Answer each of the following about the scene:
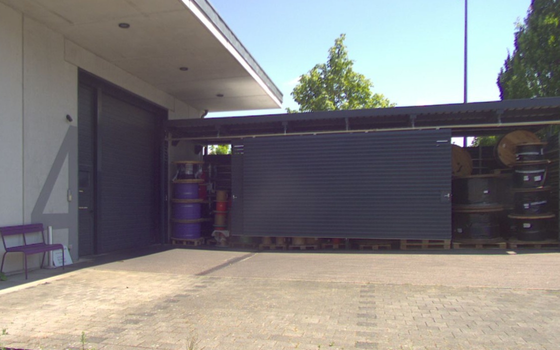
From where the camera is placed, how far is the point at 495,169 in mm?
14728

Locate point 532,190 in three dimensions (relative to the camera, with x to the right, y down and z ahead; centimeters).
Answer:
(605, 39, 1342)

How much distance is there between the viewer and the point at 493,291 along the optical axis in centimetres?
741

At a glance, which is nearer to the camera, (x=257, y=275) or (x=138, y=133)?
(x=257, y=275)

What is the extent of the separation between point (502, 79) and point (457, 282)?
1271 centimetres

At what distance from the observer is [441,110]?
13438mm

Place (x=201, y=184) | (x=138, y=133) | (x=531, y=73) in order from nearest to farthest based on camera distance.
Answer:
(x=138, y=133) → (x=201, y=184) → (x=531, y=73)

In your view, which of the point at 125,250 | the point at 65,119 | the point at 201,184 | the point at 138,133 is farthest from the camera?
the point at 201,184

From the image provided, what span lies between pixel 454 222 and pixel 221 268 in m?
6.58

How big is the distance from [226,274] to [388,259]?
4159 millimetres

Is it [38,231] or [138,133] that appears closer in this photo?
[38,231]

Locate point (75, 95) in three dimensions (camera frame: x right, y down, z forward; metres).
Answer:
(-4.39, -1.67, 10.26)

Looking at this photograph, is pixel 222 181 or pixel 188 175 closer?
pixel 188 175

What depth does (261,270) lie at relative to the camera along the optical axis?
9477mm

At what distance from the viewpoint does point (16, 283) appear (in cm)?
746

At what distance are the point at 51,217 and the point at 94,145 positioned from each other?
108 inches

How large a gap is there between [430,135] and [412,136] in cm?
43

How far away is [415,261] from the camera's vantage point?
434 inches

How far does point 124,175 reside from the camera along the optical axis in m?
13.3

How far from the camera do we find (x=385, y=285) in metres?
7.83

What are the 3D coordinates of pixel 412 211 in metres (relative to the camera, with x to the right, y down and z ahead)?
(3.29, 0.92, 13.41)

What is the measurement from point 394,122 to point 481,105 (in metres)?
2.70

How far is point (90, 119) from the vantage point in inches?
455
